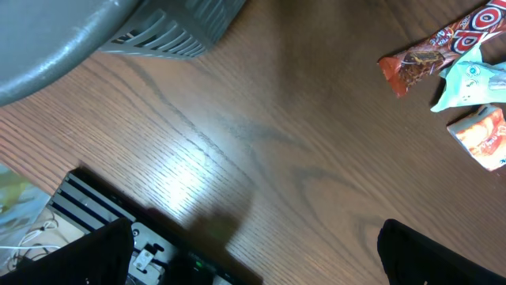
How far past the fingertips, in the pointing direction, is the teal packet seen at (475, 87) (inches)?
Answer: About 8.3 inches
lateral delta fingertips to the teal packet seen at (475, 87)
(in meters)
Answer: Right 0.246 meters
